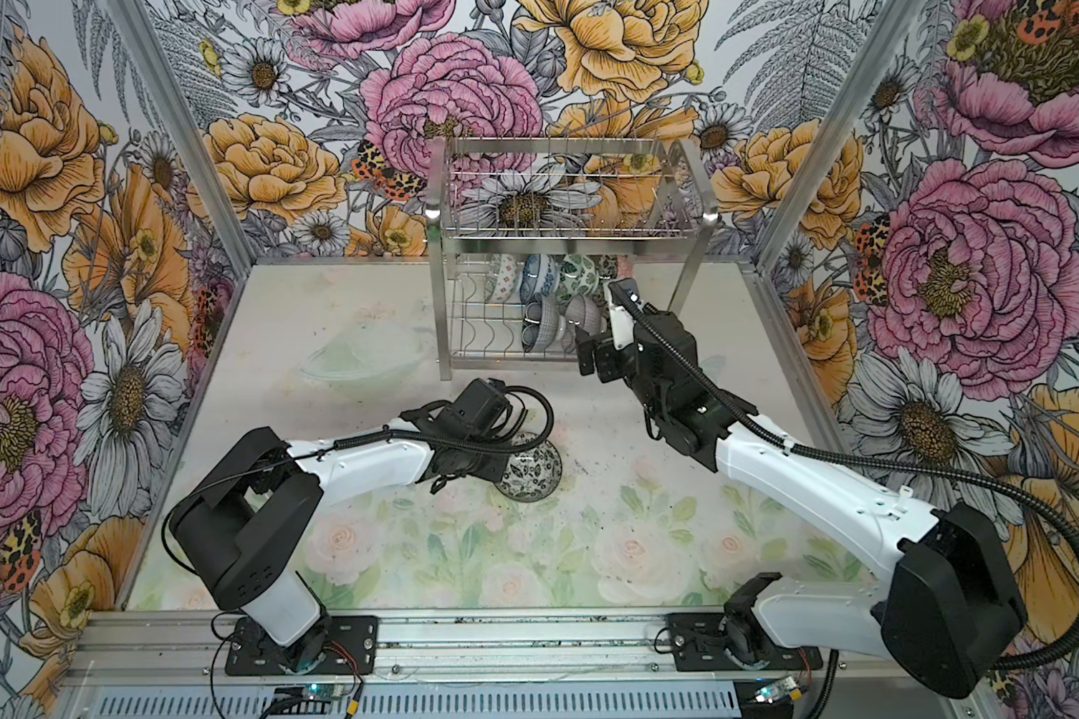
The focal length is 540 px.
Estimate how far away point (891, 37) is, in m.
0.870
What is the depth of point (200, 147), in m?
1.017
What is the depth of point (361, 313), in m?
1.125
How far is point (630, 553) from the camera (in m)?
0.838
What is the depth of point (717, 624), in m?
0.767
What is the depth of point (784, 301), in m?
1.217
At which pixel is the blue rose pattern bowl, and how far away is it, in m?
(529, 266), 1.144 m
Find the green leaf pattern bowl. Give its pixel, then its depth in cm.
(581, 276), 104.3 cm
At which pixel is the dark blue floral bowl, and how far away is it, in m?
(531, 311), 1.061 m
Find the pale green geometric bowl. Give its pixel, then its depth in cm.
(503, 265), 104.0 cm
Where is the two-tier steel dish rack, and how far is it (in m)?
(531, 232), 1.221 m
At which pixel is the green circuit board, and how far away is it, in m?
(315, 691), 0.715 m
